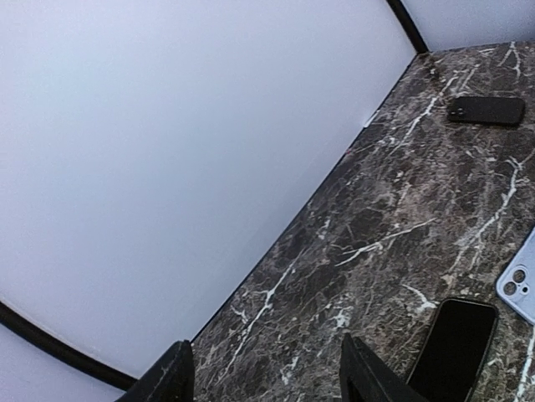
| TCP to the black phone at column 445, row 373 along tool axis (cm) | 6.2 |
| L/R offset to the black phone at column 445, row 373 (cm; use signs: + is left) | -18.2 |
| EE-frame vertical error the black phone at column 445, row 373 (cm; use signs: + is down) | +15.5 |
